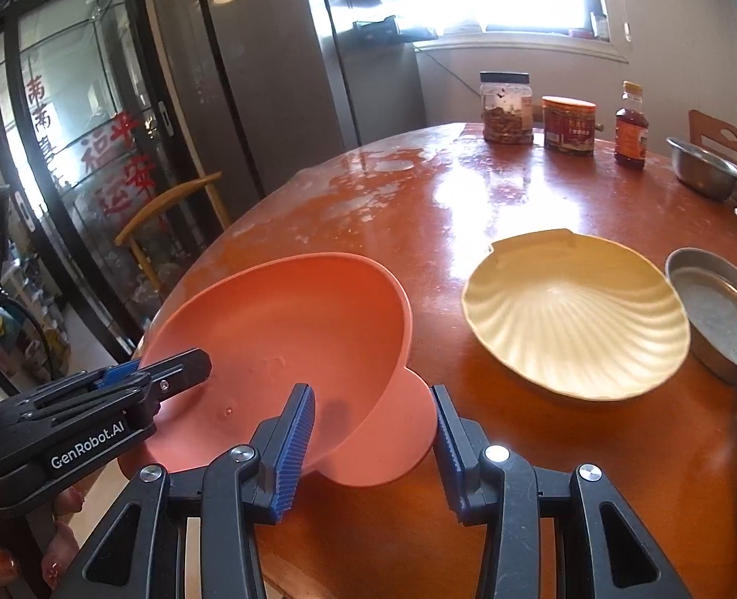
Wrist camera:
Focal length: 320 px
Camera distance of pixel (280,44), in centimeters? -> Somewhere near 71.9 centimeters.
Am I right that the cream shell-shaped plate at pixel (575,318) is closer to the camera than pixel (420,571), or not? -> no
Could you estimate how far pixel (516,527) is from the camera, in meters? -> Looks like 0.046 meters.
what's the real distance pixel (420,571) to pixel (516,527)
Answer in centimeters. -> My estimate is 8.1 centimeters.
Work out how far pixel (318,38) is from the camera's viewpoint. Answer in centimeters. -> About 66.5 centimeters.
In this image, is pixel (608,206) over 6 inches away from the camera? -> yes
